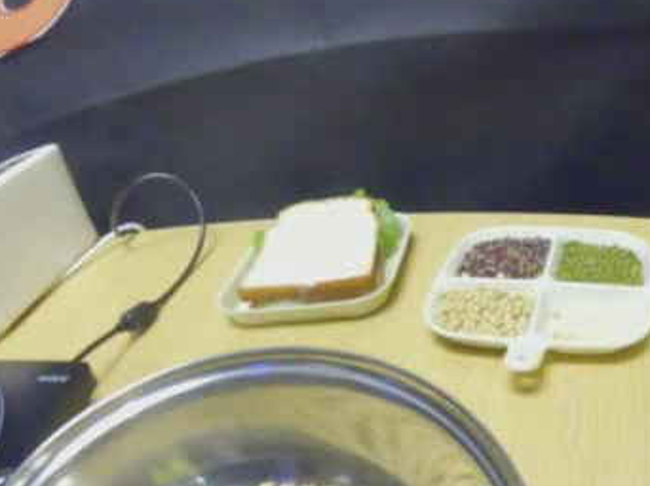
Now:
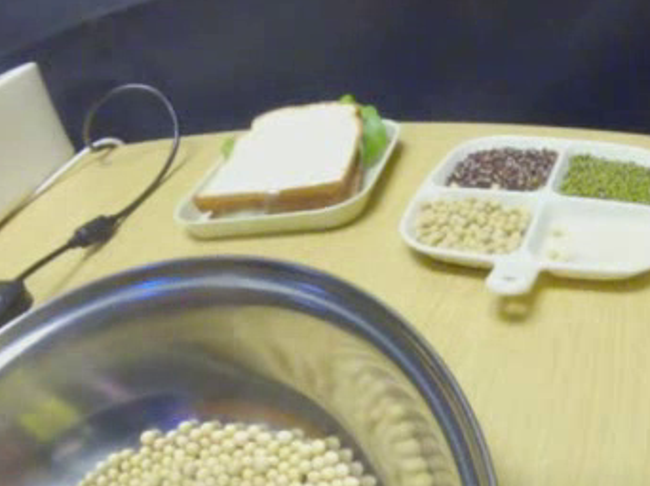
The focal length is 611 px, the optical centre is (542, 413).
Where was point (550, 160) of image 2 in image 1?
[544, 248]
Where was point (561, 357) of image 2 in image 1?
[569, 420]
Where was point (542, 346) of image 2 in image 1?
[553, 412]
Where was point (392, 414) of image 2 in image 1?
[452, 474]
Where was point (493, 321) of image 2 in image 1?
[510, 393]
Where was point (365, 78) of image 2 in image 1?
[373, 170]
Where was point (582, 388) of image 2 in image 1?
[588, 445]
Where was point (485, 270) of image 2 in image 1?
[500, 351]
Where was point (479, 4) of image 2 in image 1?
[470, 98]
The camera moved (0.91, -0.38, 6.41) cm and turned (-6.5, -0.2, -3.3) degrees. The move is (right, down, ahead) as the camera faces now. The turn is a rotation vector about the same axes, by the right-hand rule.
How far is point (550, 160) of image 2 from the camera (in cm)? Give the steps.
Same point in image 1: (544, 248)
Lens distortion: too large to triangulate
Depth ≈ 39.3 cm
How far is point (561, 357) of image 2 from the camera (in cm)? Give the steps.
Same point in image 1: (569, 420)
Lens distortion: too large to triangulate
Depth ≈ 28.7 cm
